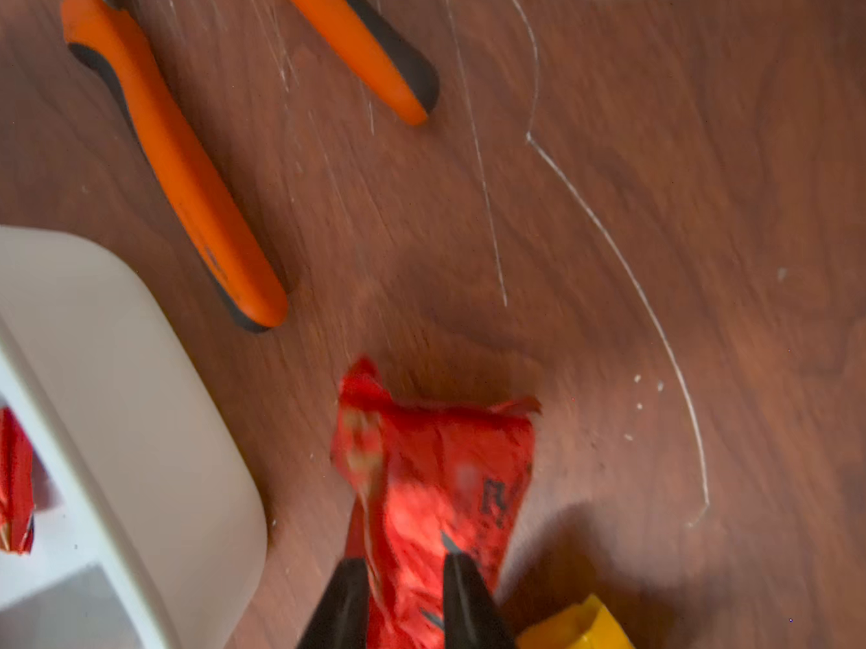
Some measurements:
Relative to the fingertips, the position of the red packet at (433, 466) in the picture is higher.
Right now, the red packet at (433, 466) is 0.024 meters from the gripper tips.
